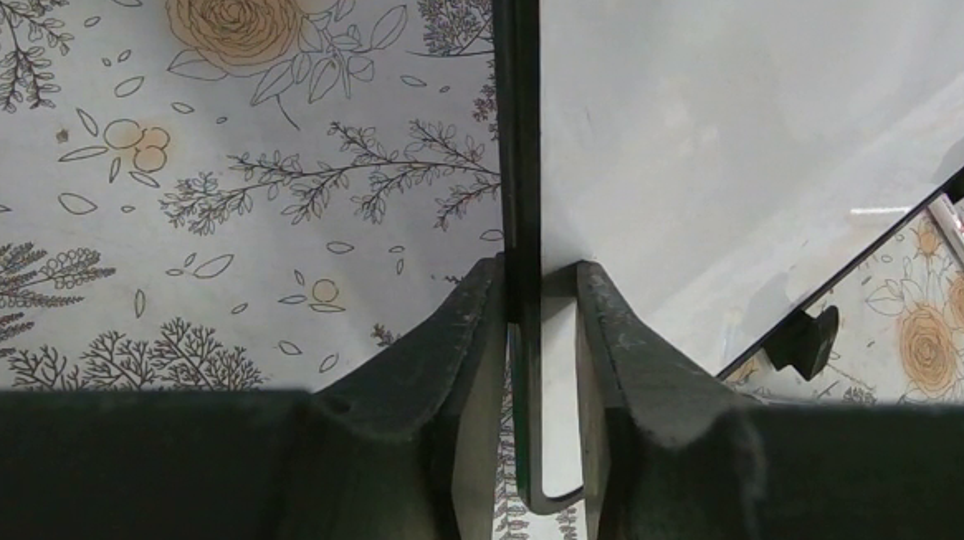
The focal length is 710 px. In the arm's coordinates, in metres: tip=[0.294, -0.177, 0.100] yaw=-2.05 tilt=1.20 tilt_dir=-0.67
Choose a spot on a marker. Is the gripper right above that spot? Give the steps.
Marker: at (946, 222)
Spot straight below the gripper: (538, 276)
Offset right in the picture ≈ 0.264 m
Offset up in the picture ≈ 0.060 m
Picture right, in the arm's axes = (cos(yaw), sin(yaw)) = (cos(-2.05), sin(-2.05)) = (-0.461, -0.887)
Picture up, in the arm's axes = (-sin(yaw), cos(yaw)) = (0.887, -0.461)
Move = offset right × picture right + offset up × picture up = 0.264 × (-0.461, -0.887) + 0.060 × (0.887, -0.461) = (-0.068, -0.262) m
New position = tip + move = (0.294, -0.177) + (-0.068, -0.262) = (0.226, -0.439) m
Length of the move = √((-0.068)² + (-0.262)²) = 0.271 m
Lined up (within 0.02 m)? 0.271 ≥ 0.02, so no
